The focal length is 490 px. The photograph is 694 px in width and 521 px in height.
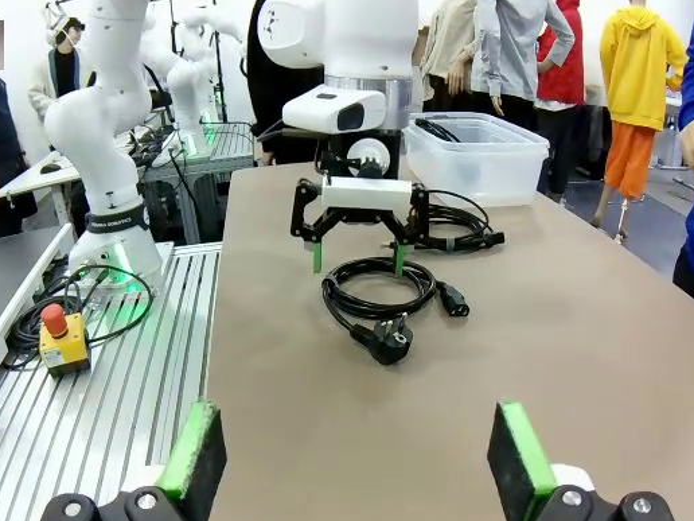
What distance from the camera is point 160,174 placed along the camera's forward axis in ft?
6.198

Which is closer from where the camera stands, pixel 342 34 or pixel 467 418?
pixel 467 418

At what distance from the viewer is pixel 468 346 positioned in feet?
1.524

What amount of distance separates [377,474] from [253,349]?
0.199m

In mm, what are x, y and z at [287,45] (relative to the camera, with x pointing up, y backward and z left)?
(201, -419, 55)

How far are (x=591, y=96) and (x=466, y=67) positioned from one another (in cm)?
222.1

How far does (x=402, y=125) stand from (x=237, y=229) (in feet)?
1.300

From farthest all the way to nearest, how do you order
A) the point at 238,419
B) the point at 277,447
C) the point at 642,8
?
the point at 642,8, the point at 238,419, the point at 277,447

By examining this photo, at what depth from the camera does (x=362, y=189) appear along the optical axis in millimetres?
397

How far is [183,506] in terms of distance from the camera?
3.97 inches

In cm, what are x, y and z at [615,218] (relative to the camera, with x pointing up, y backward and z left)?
(33.1, -318.0, -197.0)

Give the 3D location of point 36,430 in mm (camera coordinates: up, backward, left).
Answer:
(-231, -550, 435)

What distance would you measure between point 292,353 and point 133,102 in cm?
63.1

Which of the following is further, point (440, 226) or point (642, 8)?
point (642, 8)

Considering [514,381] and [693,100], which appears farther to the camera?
[693,100]

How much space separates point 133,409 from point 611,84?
3071 mm

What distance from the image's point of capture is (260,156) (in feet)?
6.473

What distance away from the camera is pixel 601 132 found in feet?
11.971

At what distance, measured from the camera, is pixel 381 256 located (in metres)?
0.620

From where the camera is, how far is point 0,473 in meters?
0.469

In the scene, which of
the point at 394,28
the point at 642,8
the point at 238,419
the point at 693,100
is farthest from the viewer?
the point at 642,8

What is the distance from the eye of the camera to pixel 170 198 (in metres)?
2.607

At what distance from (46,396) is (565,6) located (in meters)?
3.379
